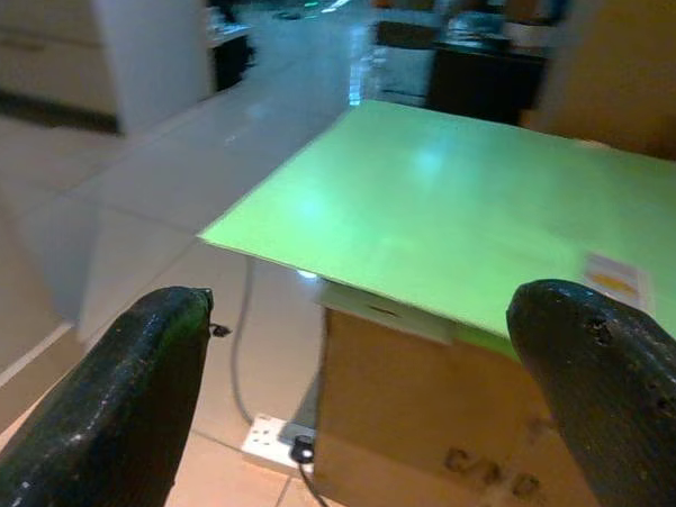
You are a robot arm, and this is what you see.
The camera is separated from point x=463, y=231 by 44.1 cm.
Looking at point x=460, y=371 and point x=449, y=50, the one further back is point x=449, y=50.
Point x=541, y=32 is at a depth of 103.6 cm.
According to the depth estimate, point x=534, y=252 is 42.2 cm from the camera.
